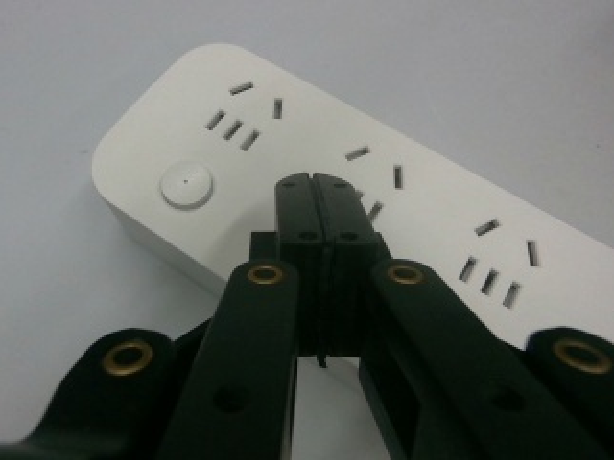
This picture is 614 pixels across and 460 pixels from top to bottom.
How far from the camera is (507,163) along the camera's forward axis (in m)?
0.16

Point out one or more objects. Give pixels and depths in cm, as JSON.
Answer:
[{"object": "round white button", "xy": [187, 183], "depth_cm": 11.5}]

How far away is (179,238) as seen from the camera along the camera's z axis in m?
0.11

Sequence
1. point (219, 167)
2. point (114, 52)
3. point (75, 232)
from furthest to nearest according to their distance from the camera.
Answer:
point (114, 52) → point (75, 232) → point (219, 167)

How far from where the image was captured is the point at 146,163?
0.12m

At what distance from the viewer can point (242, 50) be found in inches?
5.32

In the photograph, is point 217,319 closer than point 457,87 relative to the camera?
Yes

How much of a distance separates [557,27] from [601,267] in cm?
13.1

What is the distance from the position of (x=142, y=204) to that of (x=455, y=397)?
0.09 meters

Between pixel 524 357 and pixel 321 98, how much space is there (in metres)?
0.09

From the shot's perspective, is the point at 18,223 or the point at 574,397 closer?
the point at 574,397

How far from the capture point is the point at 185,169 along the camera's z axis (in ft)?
0.38

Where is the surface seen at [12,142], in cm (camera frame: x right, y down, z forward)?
(-11.1, -3.3, 14.9)

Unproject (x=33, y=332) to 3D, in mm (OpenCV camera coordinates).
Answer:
(-87, 33, 126)

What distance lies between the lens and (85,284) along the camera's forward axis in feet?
0.44

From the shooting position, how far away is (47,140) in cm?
15.1

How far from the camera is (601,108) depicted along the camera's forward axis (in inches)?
7.02

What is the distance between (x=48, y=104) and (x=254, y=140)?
0.306 ft
